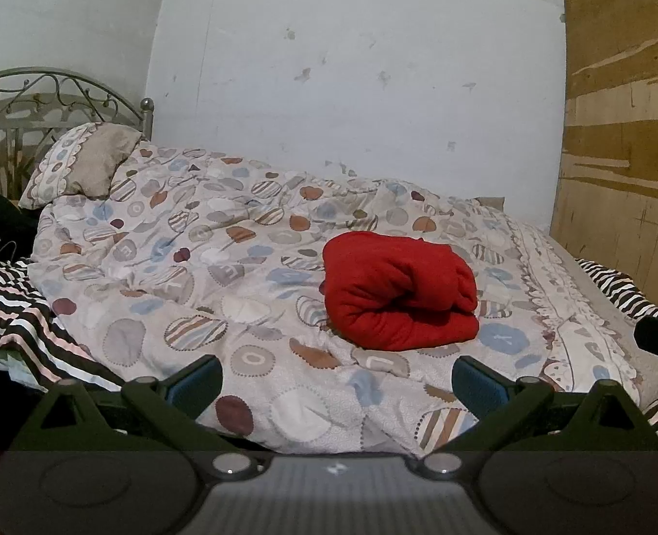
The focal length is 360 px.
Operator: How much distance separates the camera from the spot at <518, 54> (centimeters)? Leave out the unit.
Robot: 143.7
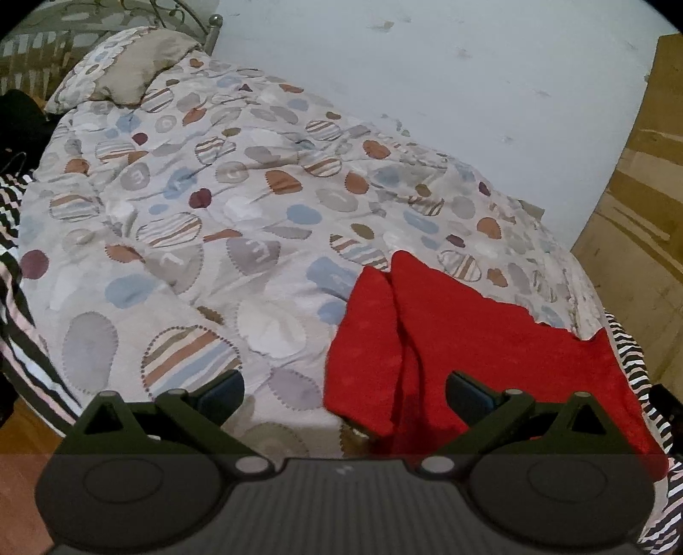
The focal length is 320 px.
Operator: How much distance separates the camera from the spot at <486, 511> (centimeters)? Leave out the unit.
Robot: 4.2
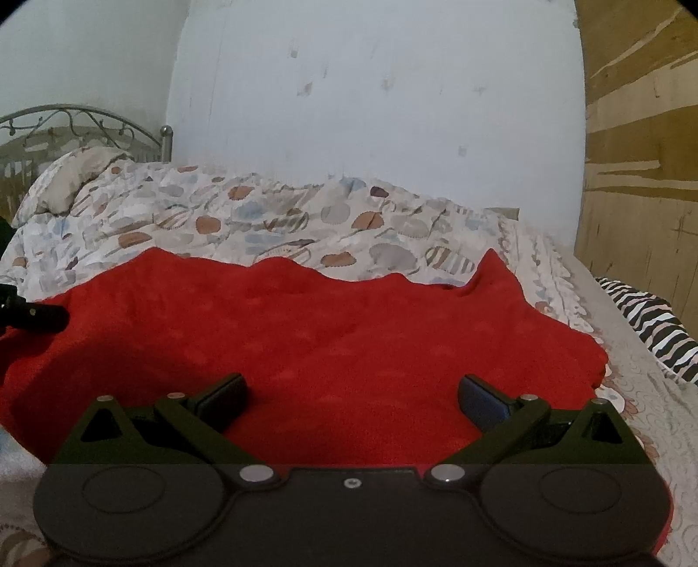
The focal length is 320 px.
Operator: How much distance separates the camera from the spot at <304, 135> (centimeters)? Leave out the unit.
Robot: 144.7
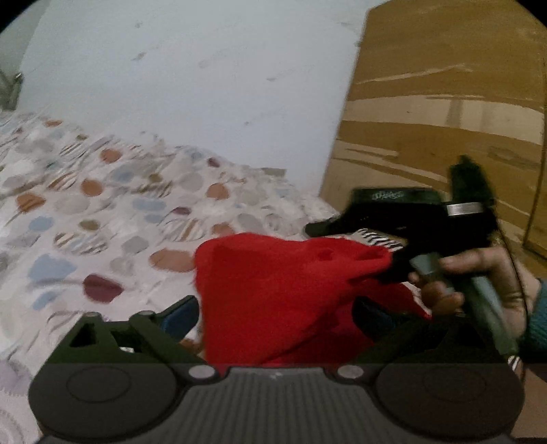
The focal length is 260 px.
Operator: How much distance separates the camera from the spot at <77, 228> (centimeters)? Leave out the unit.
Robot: 29.5
